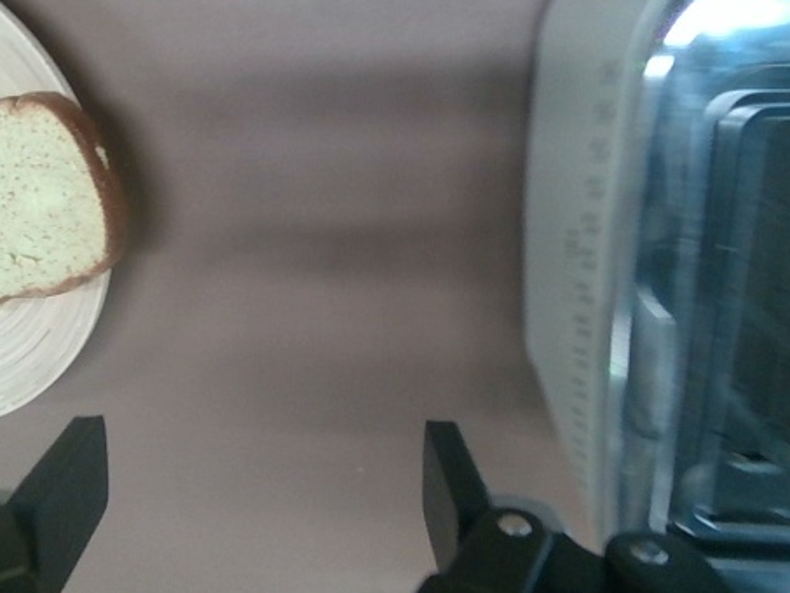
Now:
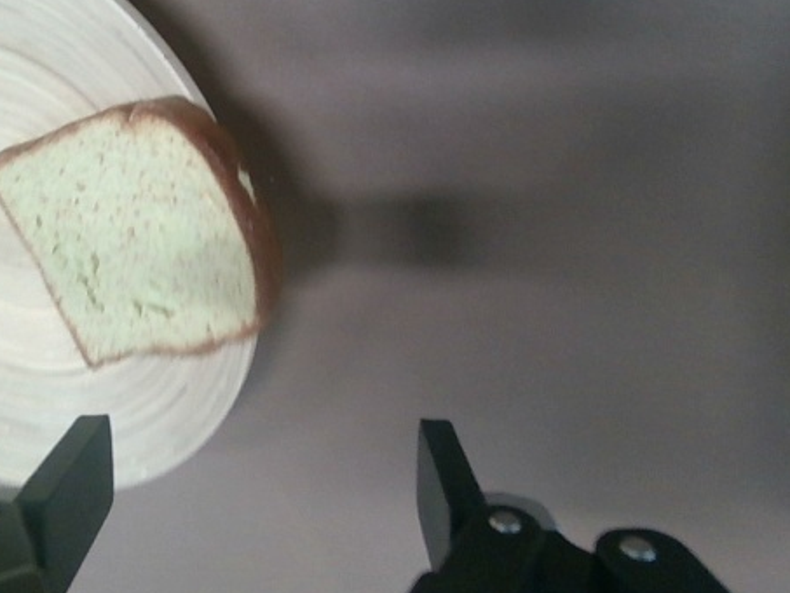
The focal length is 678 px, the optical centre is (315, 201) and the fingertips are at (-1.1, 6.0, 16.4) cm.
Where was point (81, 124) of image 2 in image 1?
out of view
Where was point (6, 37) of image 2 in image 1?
out of view
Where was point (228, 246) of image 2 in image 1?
[86, 200]
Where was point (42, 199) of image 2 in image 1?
out of view
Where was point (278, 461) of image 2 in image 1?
[124, 401]
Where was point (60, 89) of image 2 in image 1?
out of view
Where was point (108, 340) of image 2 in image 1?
out of view
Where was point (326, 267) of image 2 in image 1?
[165, 239]
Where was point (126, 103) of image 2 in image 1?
[13, 96]
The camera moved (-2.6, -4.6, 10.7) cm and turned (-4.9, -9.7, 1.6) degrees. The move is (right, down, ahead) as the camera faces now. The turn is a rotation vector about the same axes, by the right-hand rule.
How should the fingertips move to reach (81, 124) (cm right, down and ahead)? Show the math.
Same point in image 1: out of view, so can't triangulate
Estimated depth ≈ 27.6 cm
Right of the camera = (x - centre x) · depth / focal length = (81 - 315) · 27.6 / 678 = -9.5 cm
Down from the camera = (y - centre y) · depth / focal length = (124 - 201) · 27.6 / 678 = -3.1 cm
Offset = (right, down, depth) - fingertips = (-9.5, -3.1, 27.6) - (-1.1, 6.0, 16.4) = (-8.4, -9.1, 11.2) cm
Between the fingers? no
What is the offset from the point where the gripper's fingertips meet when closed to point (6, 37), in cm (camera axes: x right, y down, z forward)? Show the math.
Same point in image 1: out of view, so can't triangulate
Estimated depth ≈ 30.3 cm
Right of the camera = (x - centre x) · depth / focal length = (6 - 315) · 30.3 / 678 = -13.8 cm
Down from the camera = (y - centre y) · depth / focal length = (37 - 201) · 30.3 / 678 = -7.3 cm
Offset = (right, down, depth) - fingertips = (-13.8, -7.3, 30.3) - (-1.1, 6.0, 16.4) = (-12.7, -13.3, 13.9) cm
Between the fingers? no
